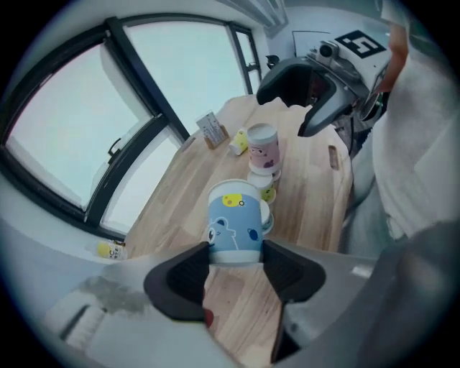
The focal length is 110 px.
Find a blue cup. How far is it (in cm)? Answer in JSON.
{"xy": [236, 219], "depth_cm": 9.3}
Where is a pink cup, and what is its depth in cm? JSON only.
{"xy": [263, 146], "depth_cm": 17.4}
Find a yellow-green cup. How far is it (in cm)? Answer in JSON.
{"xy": [267, 190], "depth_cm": 22.4}
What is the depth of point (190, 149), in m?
0.535
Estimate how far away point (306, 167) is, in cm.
28.9
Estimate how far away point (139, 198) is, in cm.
65.8
